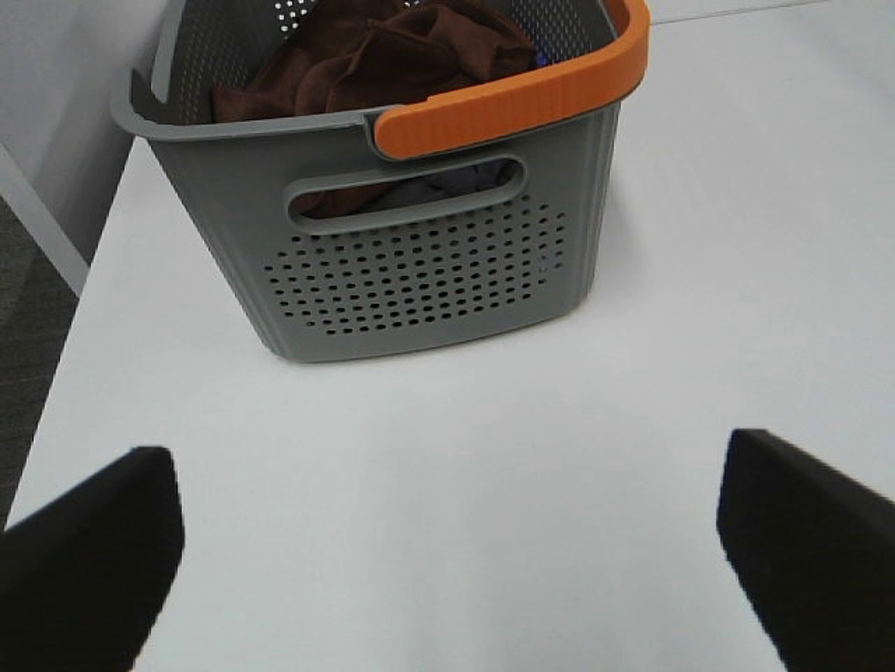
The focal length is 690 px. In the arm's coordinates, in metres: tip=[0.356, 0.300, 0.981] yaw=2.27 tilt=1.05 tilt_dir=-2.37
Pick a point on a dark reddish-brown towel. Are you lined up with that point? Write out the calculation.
Dark reddish-brown towel: at (378, 65)
Spot straight below the gripper: below the image
Offset right in the image ≈ -0.059 m
Offset up in the image ≈ 0.379 m
Image right, in the arm's axes = (cos(yaw), sin(yaw)) = (cos(2.27), sin(2.27)) = (-0.644, 0.765)
Image up, in the arm's axes = (-sin(yaw), cos(yaw)) = (-0.765, -0.644)
Move = offset right · image right + offset up · image up = -0.059 · (-0.644, 0.765) + 0.379 · (-0.765, -0.644) = (-0.252, -0.289) m
New position = tip + move = (0.356, 0.300) + (-0.252, -0.289) = (0.104, 0.011) m
Length of the move = √((-0.252)² + (-0.289)²) = 0.383 m
Lined up (within 0.02 m)? 0.383 ≥ 0.02, so no
